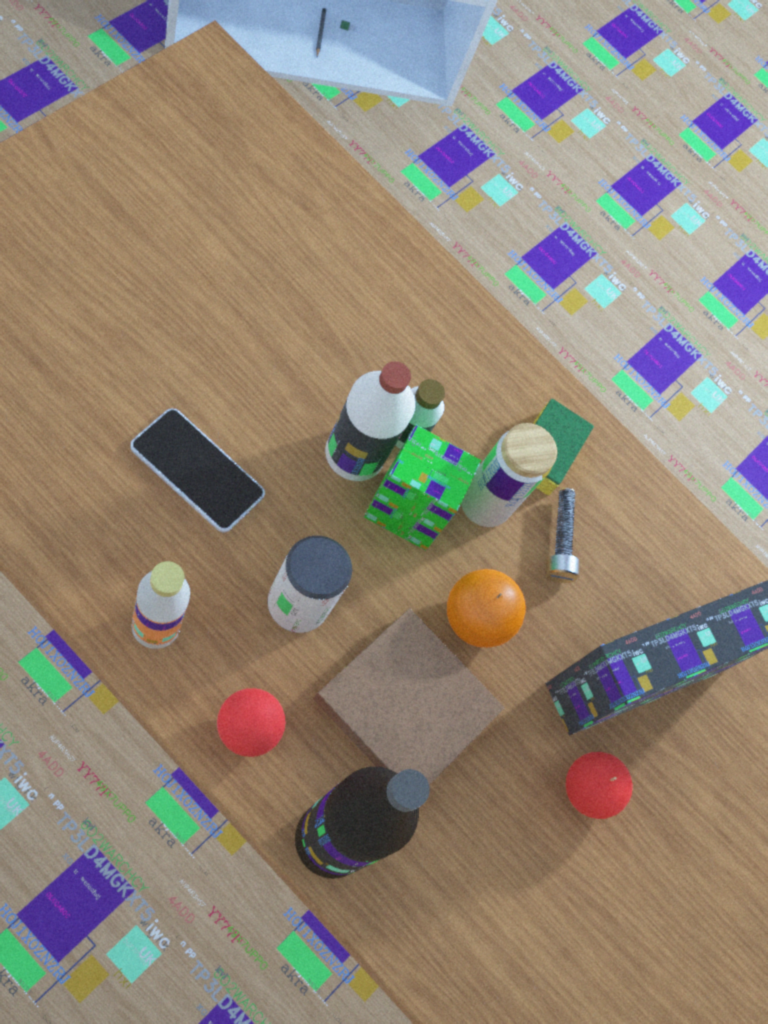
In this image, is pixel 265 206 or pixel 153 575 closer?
pixel 153 575

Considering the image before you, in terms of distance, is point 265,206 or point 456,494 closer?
point 456,494

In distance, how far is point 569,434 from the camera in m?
1.408

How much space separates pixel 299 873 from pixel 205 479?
16.54 inches

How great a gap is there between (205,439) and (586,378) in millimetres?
1190

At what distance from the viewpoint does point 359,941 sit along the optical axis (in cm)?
118.1

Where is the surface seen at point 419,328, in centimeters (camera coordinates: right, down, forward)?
(4.2, -21.9, 145.9)

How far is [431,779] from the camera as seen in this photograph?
1.229 m

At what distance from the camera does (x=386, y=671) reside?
1.260 m

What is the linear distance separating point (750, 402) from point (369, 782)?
1.651 metres

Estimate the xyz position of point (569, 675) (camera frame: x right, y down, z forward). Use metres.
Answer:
(0.193, 0.170, 1.269)

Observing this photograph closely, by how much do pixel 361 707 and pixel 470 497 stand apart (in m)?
0.268

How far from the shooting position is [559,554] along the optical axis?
1363 mm

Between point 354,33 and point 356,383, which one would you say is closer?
point 356,383

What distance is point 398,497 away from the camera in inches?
50.17

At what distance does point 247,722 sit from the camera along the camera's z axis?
1.168 metres

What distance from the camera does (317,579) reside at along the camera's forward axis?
1178mm
